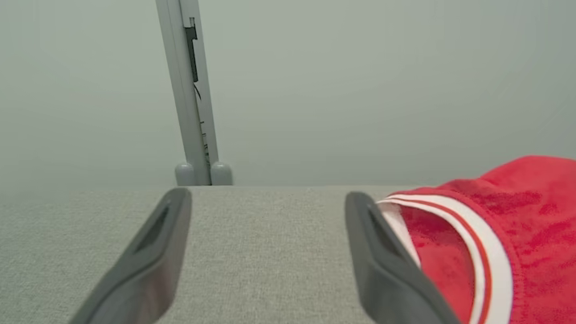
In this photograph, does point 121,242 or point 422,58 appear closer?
point 121,242

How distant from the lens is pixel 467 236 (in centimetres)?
22.8

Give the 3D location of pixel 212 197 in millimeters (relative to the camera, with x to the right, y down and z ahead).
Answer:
(-81, 38, 417)

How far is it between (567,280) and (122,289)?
0.205 m

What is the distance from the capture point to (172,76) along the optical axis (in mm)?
674

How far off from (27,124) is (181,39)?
0.359m

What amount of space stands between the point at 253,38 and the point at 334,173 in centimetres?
27.7

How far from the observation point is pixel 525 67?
0.620 metres

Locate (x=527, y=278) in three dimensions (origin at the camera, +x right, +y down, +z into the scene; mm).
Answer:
(119, 58, 195)

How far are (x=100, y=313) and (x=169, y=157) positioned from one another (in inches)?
27.79

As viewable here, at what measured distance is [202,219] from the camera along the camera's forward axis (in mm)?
370

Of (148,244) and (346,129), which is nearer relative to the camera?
(148,244)

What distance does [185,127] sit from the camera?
28.21 inches

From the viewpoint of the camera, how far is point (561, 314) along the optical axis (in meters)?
0.179

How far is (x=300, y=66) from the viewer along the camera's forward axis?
0.650 meters

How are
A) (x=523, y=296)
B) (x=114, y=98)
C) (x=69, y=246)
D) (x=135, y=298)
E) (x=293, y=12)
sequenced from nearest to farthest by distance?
1. (x=135, y=298)
2. (x=523, y=296)
3. (x=69, y=246)
4. (x=293, y=12)
5. (x=114, y=98)

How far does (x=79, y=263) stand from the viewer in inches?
12.21

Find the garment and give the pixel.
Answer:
(572, 304)
